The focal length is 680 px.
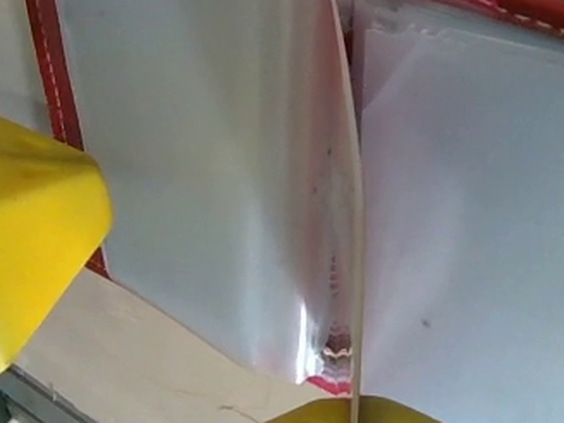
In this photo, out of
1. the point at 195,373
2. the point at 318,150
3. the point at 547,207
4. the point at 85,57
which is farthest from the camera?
the point at 195,373

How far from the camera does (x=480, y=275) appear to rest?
0.344 feet

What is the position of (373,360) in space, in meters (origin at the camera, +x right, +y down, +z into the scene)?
(0.018, 0.029, 0.130)

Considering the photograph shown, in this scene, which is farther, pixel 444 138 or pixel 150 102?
pixel 150 102

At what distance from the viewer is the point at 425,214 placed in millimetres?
106

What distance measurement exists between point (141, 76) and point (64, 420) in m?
0.219

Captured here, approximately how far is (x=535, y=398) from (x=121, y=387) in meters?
0.171

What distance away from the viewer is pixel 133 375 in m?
0.234

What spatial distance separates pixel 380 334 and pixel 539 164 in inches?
1.96

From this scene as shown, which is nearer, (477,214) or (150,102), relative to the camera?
(477,214)

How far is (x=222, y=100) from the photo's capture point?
122 mm

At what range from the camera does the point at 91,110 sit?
0.494ft

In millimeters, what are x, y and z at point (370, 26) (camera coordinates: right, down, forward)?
(13, -27, 96)

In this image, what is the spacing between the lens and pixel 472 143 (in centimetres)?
9.5

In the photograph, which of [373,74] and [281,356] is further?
[281,356]

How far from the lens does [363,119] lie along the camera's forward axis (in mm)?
106

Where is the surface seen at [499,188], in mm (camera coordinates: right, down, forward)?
(31, -3, 95)

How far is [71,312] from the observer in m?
0.239

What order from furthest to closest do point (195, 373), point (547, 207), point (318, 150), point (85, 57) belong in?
1. point (195, 373)
2. point (85, 57)
3. point (318, 150)
4. point (547, 207)

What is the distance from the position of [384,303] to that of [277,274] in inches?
0.98

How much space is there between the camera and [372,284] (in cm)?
12.1

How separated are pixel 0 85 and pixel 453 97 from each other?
13.6 centimetres

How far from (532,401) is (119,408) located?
7.18 inches
